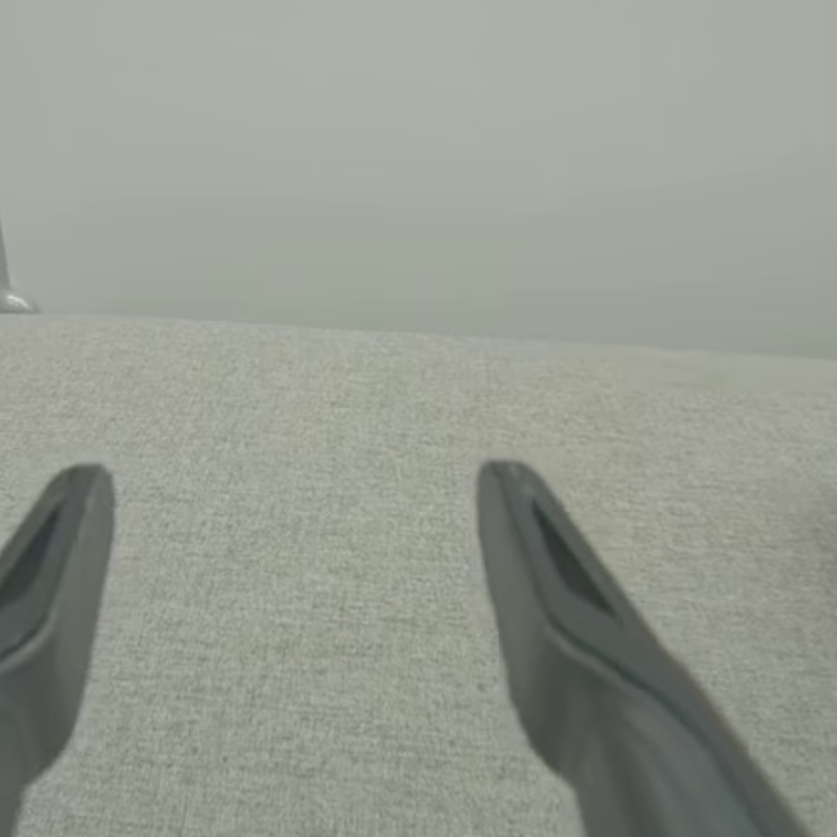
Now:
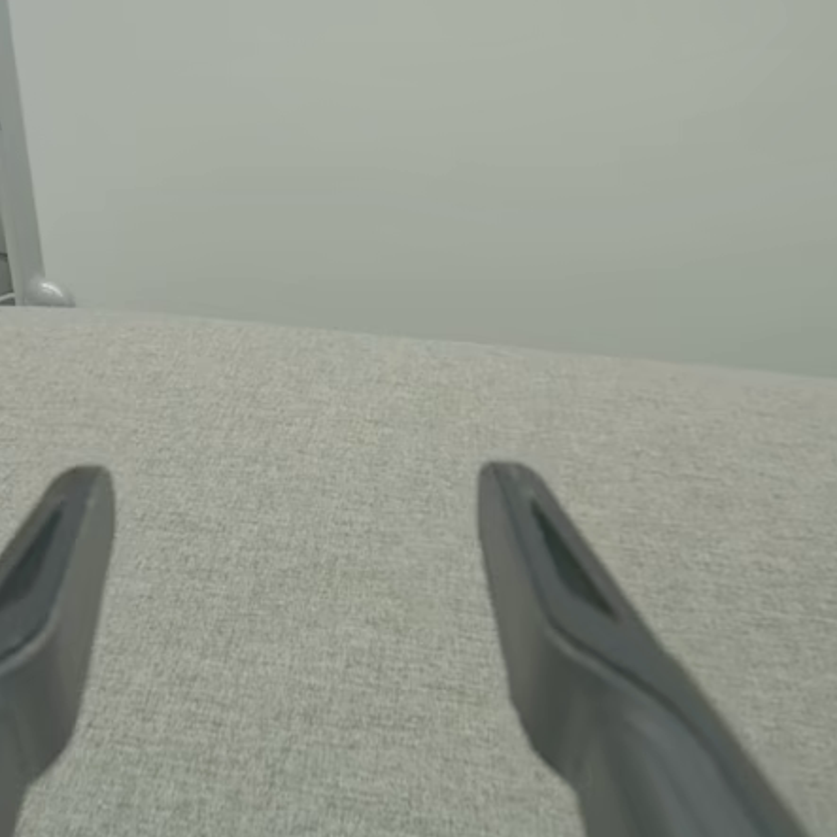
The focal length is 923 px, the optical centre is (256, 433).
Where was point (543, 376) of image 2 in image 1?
[481, 359]
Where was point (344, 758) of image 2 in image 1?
[314, 681]
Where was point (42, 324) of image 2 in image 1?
[18, 328]
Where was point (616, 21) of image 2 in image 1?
[539, 35]
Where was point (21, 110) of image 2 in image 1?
out of view
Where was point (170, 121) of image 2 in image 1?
[128, 138]
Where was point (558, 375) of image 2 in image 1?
[494, 357]
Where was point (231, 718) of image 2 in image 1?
[213, 654]
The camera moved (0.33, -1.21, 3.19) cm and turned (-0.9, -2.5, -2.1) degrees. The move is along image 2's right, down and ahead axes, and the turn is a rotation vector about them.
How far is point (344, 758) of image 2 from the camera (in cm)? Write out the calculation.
Match in image 1: (314, 681)
Lens distortion: small
With the camera's turn undone = (314, 681) rotated by (0.9, 2.5, 2.1) degrees = (345, 669)
Shift in y = 669 - 758 = -89 px
Pixels from centre = 669 - 433 = 236 px
Depth = (focal length × move down - pixels from centre × move ahead) / shift = (923 × (-1.21) - 236 × 3.19) / (-89) = (-1116.83 - 752.84) / (-89) = -1869.67 / (-89) = 21.0 cm
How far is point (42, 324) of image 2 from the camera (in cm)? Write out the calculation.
Match in image 1: (18, 328)
Lens distortion: small
With the camera's turn undone = (18, 328) rotated by (0.9, 2.5, 2.1) degrees = (64, 307)
Shift in x = 64 - 42 = 22 px
Pixels from centre = 64 - 256 = -192 px
Depth = (focal length × move right - pixels from centre × move ahead) / shift = (923 × 0.33 - (-192) × 3.19) / 22 = (304.59 - (-612.48)) / 22 = 917.07 / 22 = 41.7 cm
